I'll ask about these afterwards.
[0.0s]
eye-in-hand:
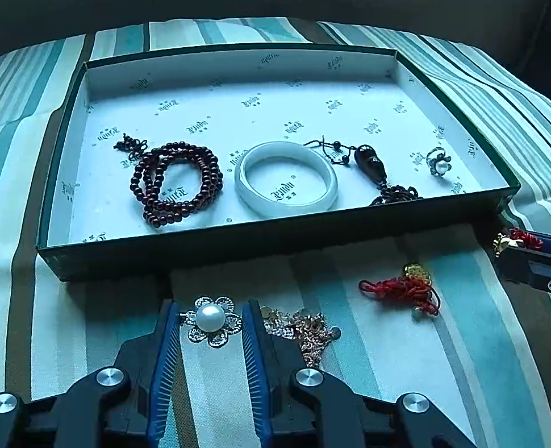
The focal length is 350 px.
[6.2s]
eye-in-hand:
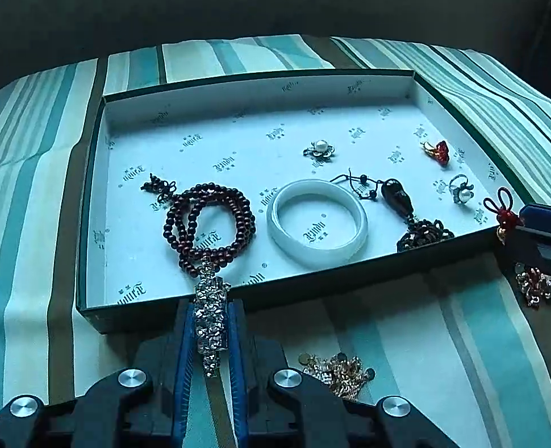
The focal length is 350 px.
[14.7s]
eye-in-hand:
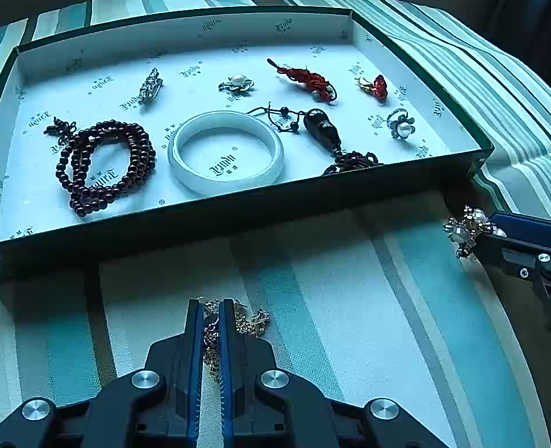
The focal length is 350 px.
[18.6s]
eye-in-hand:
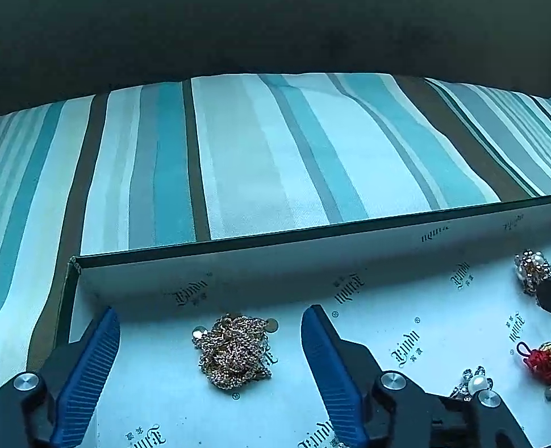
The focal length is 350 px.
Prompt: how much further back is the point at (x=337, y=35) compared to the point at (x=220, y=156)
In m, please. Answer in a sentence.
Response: With the point at (x=220, y=156) set to zero depth, the point at (x=337, y=35) sits at 0.296m.

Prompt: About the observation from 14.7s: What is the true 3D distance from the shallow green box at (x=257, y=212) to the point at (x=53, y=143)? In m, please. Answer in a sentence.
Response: In the real scene, the shallow green box at (x=257, y=212) and the point at (x=53, y=143) are separated by 0.148m, point to point.

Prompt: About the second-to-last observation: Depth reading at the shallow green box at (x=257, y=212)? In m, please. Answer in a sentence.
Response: Looking through the camera, the shallow green box at (x=257, y=212) is about 0.168m away.

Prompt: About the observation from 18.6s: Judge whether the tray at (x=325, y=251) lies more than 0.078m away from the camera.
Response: yes

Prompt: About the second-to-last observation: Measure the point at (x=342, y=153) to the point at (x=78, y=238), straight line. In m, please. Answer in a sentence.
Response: The real-world distance between the point at (x=342, y=153) and the point at (x=78, y=238) is approximately 0.168m.

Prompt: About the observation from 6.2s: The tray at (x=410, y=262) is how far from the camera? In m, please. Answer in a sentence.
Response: The distance from the camera to the tray at (x=410, y=262) is 0.201m.

